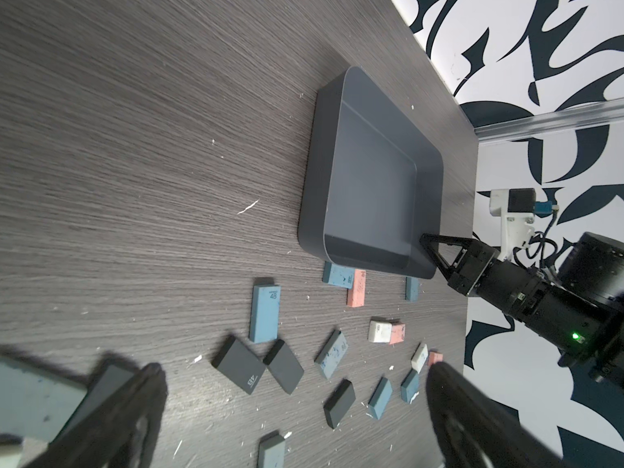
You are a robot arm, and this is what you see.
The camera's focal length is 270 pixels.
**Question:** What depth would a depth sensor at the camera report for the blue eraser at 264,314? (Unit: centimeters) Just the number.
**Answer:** 23.4

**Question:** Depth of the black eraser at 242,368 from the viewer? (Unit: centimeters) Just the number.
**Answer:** 21.9

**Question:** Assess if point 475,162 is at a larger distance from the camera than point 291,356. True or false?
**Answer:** True.

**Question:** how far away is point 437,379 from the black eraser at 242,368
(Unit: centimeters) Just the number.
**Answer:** 16.8

